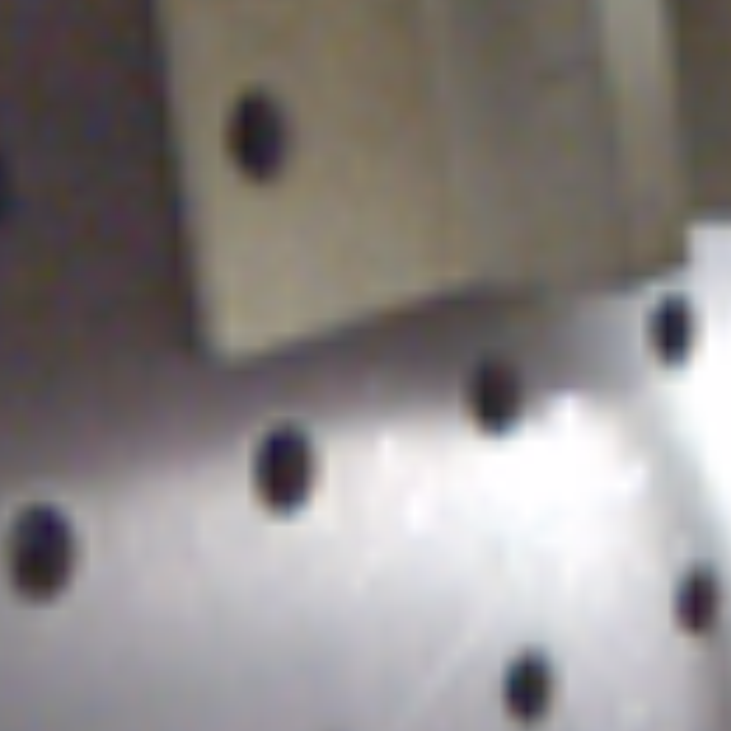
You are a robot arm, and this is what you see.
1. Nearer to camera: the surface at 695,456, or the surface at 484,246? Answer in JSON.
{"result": "surface at 484,246"}
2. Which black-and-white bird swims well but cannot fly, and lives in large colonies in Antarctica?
The penguin is a flightless bird that lives in large colonies in Antarctica.
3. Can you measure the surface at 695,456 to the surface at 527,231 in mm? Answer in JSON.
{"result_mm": 44}
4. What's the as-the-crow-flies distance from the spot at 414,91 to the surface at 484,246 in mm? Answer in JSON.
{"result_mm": 13}
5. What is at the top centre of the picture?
It is a blurry, flat-sided piece with a straight lower edge and a dark round hole in it.
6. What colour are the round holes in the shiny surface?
They look black.
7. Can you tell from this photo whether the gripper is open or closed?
No, no gripper fingers can be clearly made out, so it isn't possible to tell.
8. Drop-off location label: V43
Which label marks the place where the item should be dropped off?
The drop-off location is labelled V43.
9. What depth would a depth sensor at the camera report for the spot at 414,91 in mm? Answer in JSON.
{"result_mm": 141}
